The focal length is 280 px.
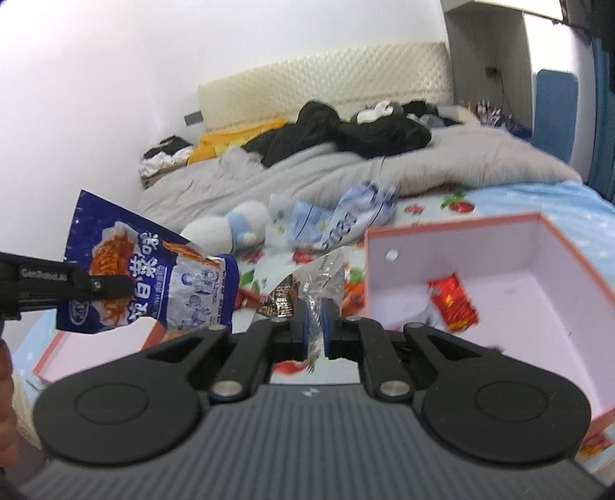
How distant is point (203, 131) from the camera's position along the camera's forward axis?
80.91 inches

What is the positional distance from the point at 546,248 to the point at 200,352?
48.9 cm

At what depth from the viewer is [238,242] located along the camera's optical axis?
0.621 meters

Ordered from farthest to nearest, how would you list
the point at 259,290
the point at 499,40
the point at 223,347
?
the point at 499,40 → the point at 259,290 → the point at 223,347

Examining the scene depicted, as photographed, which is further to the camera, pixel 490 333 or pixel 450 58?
pixel 450 58

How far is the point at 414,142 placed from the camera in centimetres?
84.6

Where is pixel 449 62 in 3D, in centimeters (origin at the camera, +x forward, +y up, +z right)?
(157.5, 122.9, 96.9)

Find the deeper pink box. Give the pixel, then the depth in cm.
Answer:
(511,269), 41.1 cm

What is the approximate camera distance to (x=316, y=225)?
26.08 inches

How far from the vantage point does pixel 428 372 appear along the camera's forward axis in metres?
0.064

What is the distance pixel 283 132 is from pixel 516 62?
1.647m

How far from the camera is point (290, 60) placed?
5.554 feet

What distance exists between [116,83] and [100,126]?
1.313 ft

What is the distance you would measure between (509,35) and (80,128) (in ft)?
9.166

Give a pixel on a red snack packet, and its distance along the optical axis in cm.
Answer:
[454, 303], 38.2 cm

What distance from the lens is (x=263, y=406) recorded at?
50 mm

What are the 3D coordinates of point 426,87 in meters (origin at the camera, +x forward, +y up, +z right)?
(1.682, 1.035, 0.792)

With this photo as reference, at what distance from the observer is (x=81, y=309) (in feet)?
0.492

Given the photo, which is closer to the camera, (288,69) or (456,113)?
(456,113)
